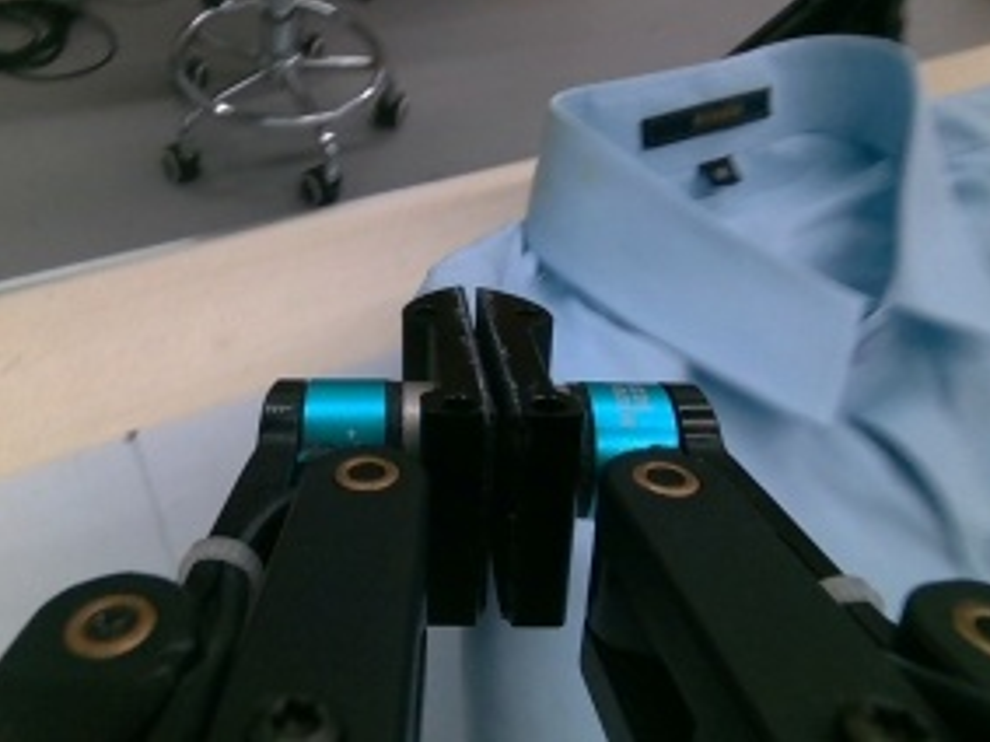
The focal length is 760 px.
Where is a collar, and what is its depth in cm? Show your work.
Position in the image: (690, 278)
Opposite edges: (687, 67), (823, 420)
Size in pixels = sqrt((823 - 687)^2 + (420 - 67)^2) = 378 px
Actual size ≈ 11.4 cm
Distance = focal length * actual size / size in pixels = 760 * 11.4 / 378 = 22.9 cm
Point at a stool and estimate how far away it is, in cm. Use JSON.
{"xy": [299, 85], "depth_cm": 113.2}
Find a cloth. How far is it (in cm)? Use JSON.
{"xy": [827, 246], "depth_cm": 24.4}
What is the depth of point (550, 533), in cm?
8.5
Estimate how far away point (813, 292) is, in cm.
21.3
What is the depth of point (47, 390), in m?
0.23
